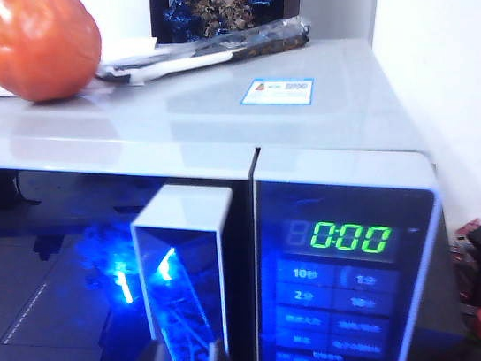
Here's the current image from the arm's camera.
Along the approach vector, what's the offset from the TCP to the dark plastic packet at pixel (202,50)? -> 12.7 inches.
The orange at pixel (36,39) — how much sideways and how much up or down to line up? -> 4.2 inches to the left; 1.3 inches up.
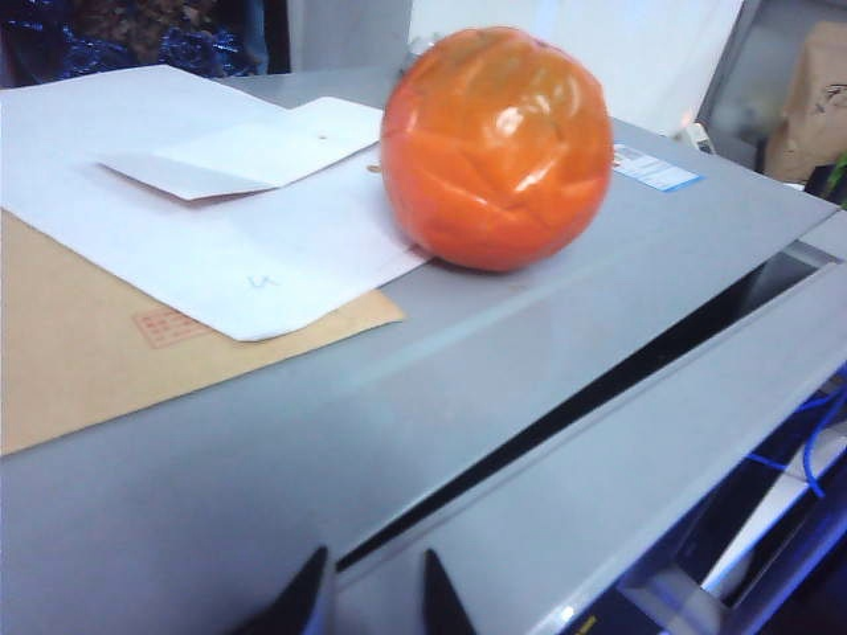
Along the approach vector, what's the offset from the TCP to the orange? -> 4.1 inches.
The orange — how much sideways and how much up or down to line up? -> 1.0 inches to the right; 1.6 inches up.
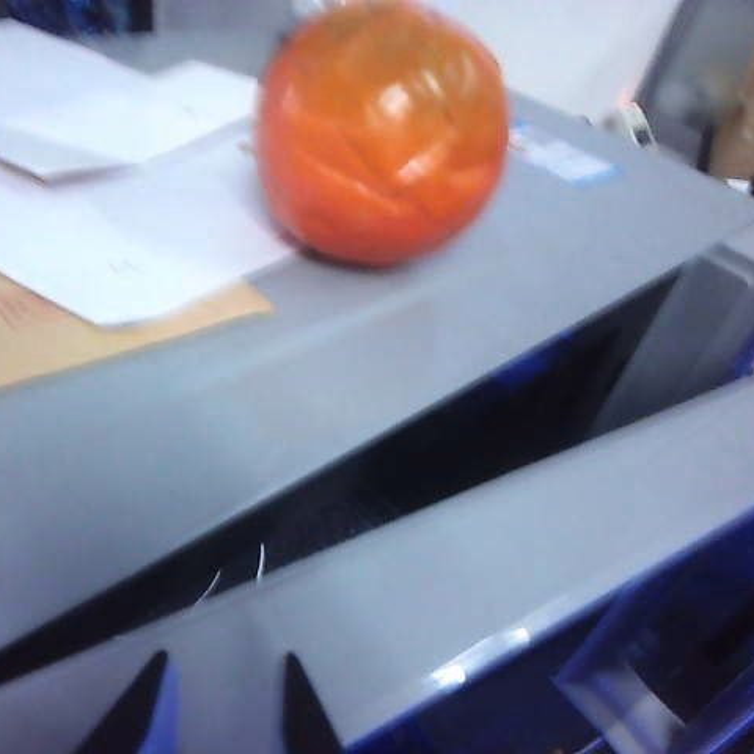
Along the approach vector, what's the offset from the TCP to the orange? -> 4.9 inches.
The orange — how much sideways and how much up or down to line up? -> 1.2 inches to the right; 1.8 inches up.
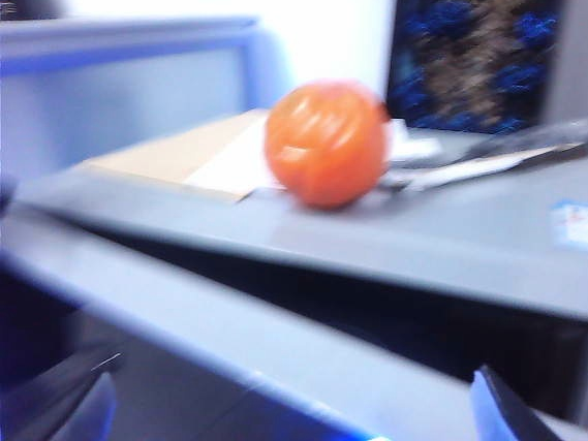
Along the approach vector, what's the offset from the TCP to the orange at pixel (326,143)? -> 6.6 inches.
